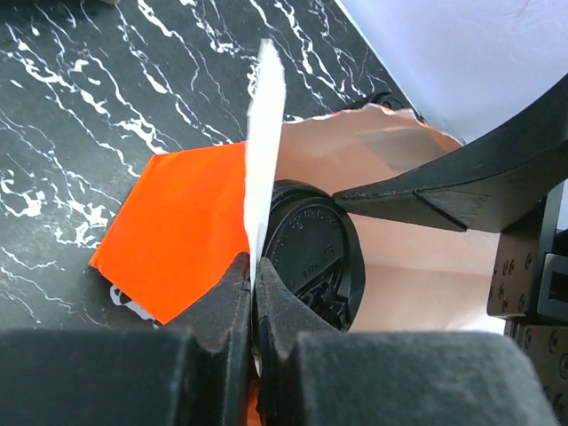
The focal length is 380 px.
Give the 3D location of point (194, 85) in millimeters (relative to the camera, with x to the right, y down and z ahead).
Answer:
(-104, -148, 442)

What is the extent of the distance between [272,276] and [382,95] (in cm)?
47.5

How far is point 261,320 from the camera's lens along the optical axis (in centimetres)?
8.5

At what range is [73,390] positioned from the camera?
0.029 m

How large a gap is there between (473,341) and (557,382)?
0.090 meters

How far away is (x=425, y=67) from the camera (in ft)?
2.147

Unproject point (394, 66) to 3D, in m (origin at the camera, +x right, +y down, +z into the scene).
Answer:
(0.183, -0.245, 0.653)

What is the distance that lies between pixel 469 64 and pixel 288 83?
304 mm

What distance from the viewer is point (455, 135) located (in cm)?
71.6

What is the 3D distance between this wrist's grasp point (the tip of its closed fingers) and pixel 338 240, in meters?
0.067

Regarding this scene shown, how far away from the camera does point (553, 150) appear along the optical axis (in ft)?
0.346

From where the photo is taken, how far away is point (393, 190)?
0.165 m

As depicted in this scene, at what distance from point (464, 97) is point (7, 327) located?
700 mm

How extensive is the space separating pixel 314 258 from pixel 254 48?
394 mm

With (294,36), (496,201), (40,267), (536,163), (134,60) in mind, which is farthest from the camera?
(294,36)

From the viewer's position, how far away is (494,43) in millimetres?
577

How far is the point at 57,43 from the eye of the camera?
36.5cm

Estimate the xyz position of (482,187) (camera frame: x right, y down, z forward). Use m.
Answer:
(0.068, -0.009, 0.136)

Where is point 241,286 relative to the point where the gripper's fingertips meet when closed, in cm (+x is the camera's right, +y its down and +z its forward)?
(0.0, 0.1, -4.3)

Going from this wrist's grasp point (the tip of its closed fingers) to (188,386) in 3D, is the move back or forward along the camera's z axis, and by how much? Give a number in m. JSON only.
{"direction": "back", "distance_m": 0.113}

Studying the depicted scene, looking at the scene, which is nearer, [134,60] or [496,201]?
[496,201]

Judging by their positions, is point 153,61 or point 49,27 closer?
point 49,27

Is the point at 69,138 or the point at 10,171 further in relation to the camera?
the point at 69,138

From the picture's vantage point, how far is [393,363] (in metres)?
0.032

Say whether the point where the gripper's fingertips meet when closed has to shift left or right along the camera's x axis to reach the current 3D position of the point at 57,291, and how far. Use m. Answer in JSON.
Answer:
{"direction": "left", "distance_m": 0.189}

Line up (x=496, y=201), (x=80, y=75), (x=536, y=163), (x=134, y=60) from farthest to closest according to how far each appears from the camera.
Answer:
(x=134, y=60) → (x=80, y=75) → (x=496, y=201) → (x=536, y=163)
